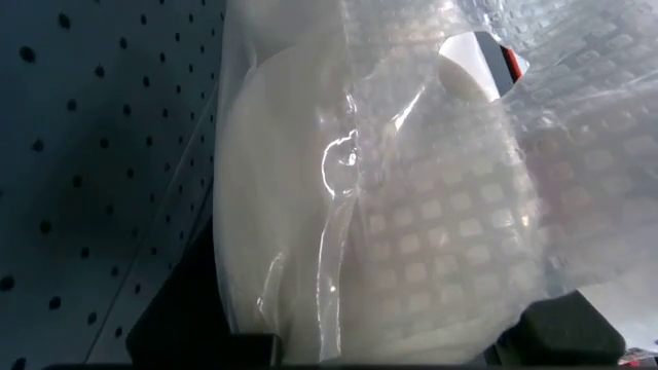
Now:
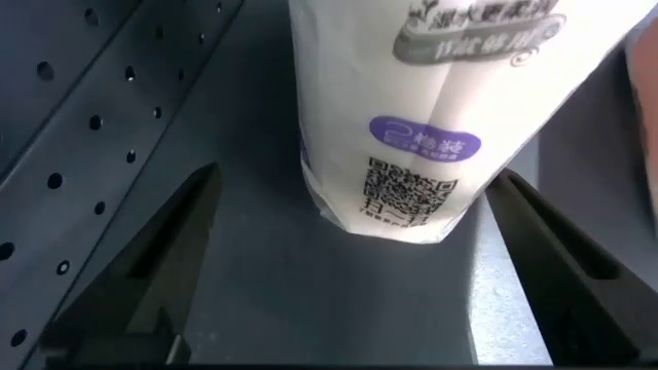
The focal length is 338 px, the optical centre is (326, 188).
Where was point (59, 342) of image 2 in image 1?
on the gripper
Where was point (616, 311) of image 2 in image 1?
on the gripper
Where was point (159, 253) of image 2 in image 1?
on the gripper
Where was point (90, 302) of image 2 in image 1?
on the gripper
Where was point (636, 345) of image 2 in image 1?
on the gripper
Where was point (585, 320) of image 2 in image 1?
on the gripper
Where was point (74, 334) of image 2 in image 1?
on the gripper
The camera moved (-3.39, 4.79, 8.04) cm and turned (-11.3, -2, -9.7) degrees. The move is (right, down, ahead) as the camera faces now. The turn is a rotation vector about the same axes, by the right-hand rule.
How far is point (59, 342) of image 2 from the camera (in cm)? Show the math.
Match in image 1: it moves with the camera, so can't triangulate
Depth by eye ≈ 6.3 cm
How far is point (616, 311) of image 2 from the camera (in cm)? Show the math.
Match in image 1: it moves with the camera, so can't triangulate
Depth by eye ≈ 6.8 cm
